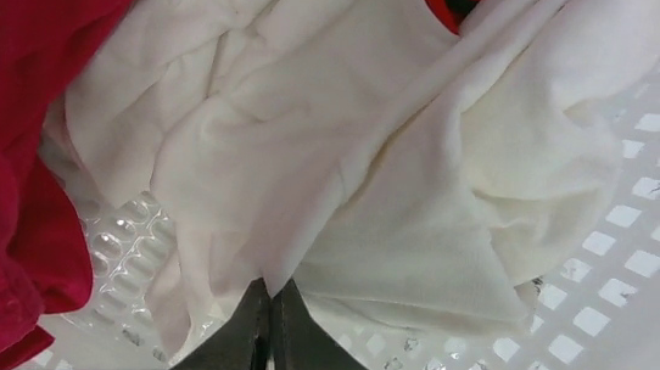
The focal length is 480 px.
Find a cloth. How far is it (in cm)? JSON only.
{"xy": [334, 141], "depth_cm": 15.1}
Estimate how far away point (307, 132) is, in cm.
15.7
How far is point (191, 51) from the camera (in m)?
0.155
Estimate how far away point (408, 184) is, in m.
0.129
